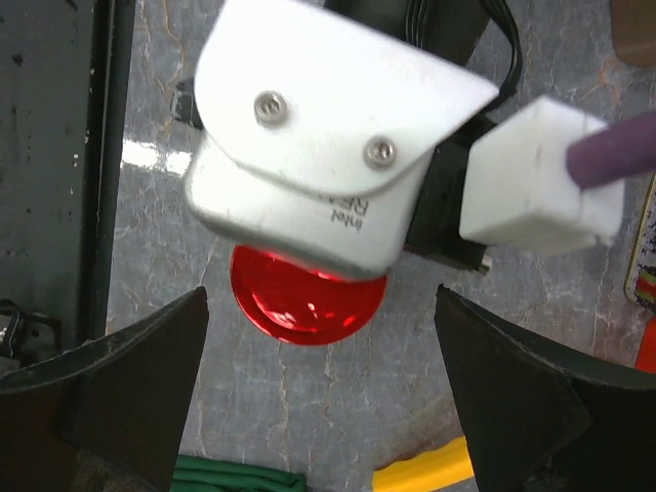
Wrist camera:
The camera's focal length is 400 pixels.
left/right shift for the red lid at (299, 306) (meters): left 0.009
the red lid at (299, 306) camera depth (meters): 0.161
